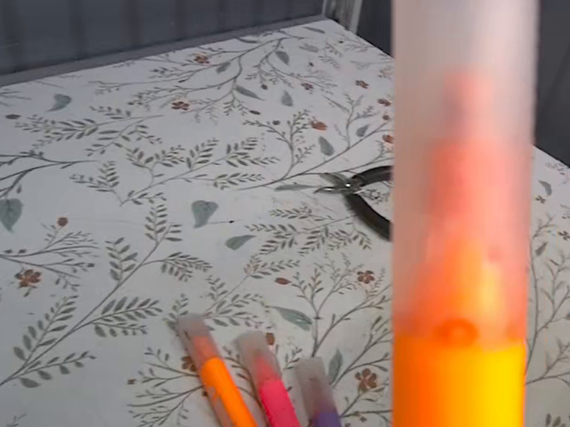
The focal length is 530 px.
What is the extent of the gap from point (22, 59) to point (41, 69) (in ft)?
0.058

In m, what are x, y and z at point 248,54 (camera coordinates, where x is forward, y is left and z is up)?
(0.655, 0.031, 0.167)

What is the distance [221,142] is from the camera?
0.519 meters

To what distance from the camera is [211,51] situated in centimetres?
64.3

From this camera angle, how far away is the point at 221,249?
0.419 metres

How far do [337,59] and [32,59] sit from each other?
308 millimetres

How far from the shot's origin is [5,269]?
38.8 centimetres

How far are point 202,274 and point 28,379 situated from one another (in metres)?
0.112

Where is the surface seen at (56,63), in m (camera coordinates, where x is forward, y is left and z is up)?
(0.610, 0.204, 0.132)

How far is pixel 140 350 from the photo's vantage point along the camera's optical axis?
349 mm

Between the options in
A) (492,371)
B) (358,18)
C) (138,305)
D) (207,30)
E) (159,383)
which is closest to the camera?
(492,371)

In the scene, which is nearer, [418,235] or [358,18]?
[418,235]

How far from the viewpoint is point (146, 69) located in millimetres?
590

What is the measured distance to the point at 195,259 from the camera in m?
0.409

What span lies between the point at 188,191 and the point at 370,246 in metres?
0.149

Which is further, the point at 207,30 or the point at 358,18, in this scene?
the point at 358,18

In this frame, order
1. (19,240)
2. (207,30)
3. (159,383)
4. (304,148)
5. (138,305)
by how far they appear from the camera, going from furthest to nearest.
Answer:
(207,30), (304,148), (19,240), (138,305), (159,383)

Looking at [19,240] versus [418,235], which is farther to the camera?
[19,240]

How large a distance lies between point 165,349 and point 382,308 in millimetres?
146

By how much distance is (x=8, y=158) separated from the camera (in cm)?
46.6

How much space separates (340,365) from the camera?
0.349 meters

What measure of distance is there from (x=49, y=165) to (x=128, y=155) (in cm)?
5.3

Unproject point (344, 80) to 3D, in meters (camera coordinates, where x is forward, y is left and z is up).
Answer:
(0.643, -0.075, 0.145)
